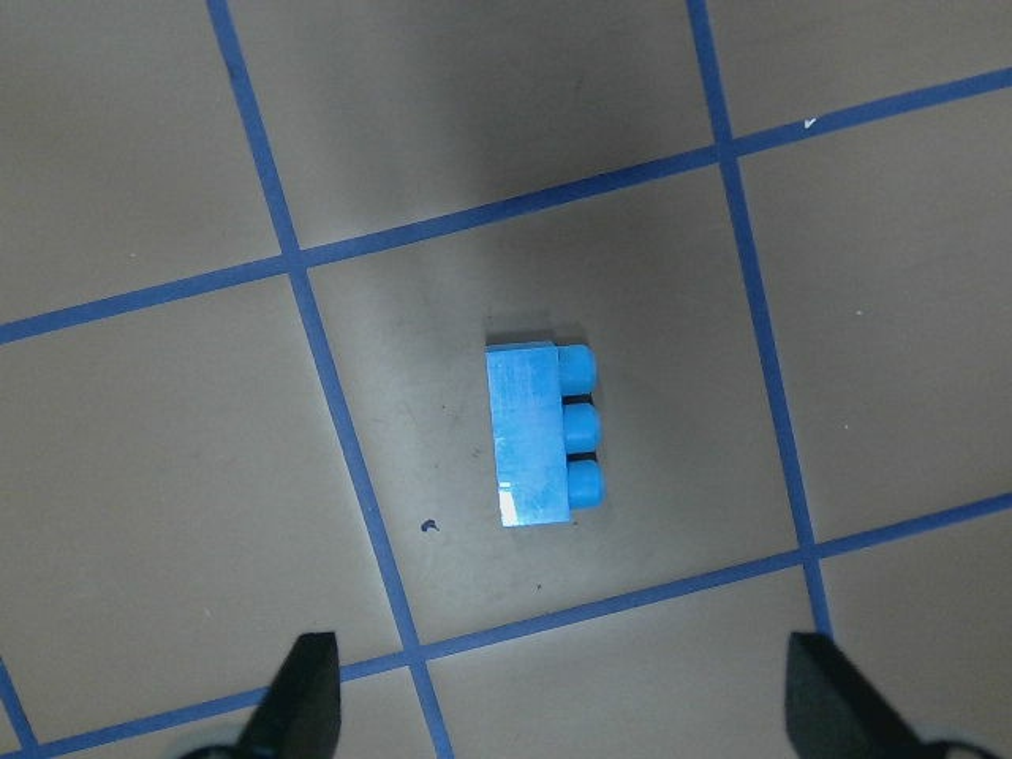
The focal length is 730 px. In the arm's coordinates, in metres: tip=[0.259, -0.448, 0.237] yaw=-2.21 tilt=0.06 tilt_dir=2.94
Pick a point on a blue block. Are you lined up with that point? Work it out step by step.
Blue block: at (532, 375)
Going straight down, the gripper lands at: (523, 426)
Gap right in the picture ≈ 0.005 m
Gap up in the picture ≈ 0.026 m
Picture right, in the arm's axes = (cos(yaw), sin(yaw)) = (cos(-2.21), sin(-2.21)) = (-0.597, -0.803)
Picture up, in the arm's axes = (-sin(yaw), cos(yaw)) = (0.803, -0.597)
Move = gap right × picture right + gap up × picture up = 0.005 × (-0.597, -0.803) + 0.026 × (0.803, -0.597) = (0.018, -0.020) m
Goal = tip + move = (0.259, -0.448) + (0.018, -0.020) = (0.277, -0.468) m
Distance to move = √(0.018² + (-0.020)²) = 0.027 m
Lined up (within 0.02 m)? 0.027 ≥ 0.02, so no
